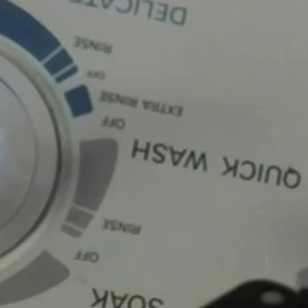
Prompt: What's the camera's distance to the spot at <289, 82>?
Response: 17.6 cm

Prompt: Distance from camera to the spot at <218, 93>: does it exceed 10 cm?
Response: Yes

Prompt: For this image, determine the depth of the spot at <221, 18>.
Response: 17.9 cm

Prompt: Estimate, in the real 3D scene, the distance from the spot at <254, 215> to the spot at <150, 36>.
Response: 5.8 cm

Prompt: Estimate the camera's range to the spot at <150, 36>.
Response: 17.8 cm

Prompt: distance the spot at <289, 82> and the spot at <218, 93>
Response: 2.1 cm

Prompt: Checking: how far is the spot at <63, 224> from my camera right now?
Response: 17.4 cm

Prompt: How far is the spot at <259, 7> from me, looking through this camera?
Response: 17.9 cm

